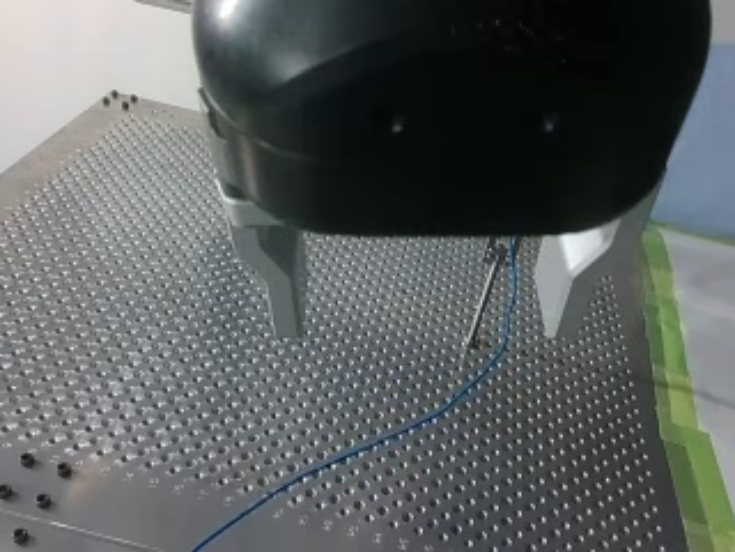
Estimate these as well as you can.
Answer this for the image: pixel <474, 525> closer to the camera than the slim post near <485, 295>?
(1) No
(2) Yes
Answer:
2
